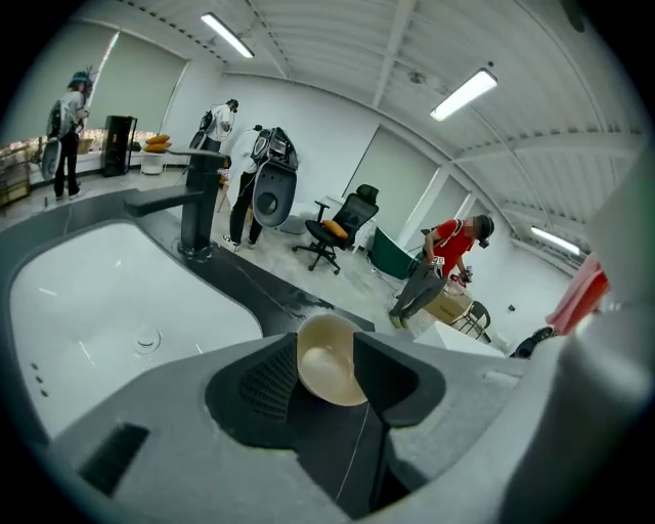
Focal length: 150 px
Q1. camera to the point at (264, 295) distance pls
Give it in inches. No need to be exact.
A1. 10 in

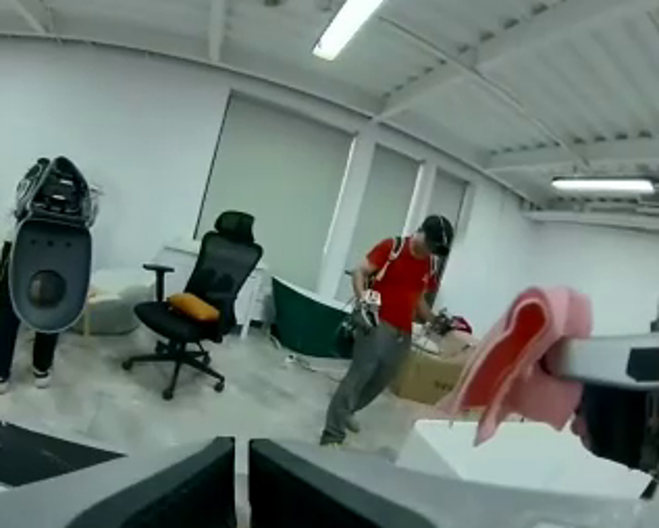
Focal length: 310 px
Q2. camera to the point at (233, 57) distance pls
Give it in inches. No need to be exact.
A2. 110 in

